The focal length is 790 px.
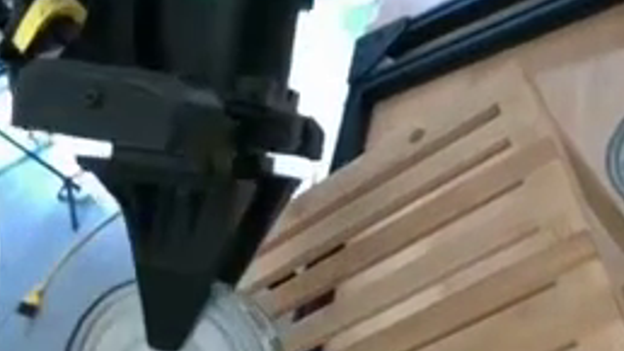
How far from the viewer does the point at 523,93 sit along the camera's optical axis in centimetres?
34.4

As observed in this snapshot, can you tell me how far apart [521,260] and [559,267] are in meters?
0.02

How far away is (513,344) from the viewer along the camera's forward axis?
0.26 m

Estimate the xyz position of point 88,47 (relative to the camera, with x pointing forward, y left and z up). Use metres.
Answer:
(0.277, 0.077, 0.044)

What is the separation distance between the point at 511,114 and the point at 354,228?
0.09m

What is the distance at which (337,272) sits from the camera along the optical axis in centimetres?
35.0

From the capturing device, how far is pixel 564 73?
0.58 metres

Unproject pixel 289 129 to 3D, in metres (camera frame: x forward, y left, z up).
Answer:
(0.309, 0.009, 0.017)

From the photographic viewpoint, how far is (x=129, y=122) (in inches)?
8.68

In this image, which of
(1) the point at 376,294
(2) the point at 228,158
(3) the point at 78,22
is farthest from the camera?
(1) the point at 376,294

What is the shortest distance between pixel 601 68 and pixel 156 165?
15.92 inches

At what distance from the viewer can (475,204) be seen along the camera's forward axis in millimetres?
320

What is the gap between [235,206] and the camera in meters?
0.27

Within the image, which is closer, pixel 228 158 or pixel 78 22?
pixel 228 158

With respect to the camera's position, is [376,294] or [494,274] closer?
[494,274]

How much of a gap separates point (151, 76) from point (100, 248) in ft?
9.24

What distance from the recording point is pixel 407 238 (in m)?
0.33

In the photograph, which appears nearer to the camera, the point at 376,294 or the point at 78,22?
the point at 78,22

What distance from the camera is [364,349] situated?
309 millimetres

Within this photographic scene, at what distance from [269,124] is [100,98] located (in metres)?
0.09

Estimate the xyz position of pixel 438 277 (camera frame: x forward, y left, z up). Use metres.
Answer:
(0.308, -0.050, -0.040)

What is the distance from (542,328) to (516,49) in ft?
1.36

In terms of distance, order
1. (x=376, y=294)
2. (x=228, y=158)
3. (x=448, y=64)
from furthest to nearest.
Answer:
1. (x=448, y=64)
2. (x=376, y=294)
3. (x=228, y=158)
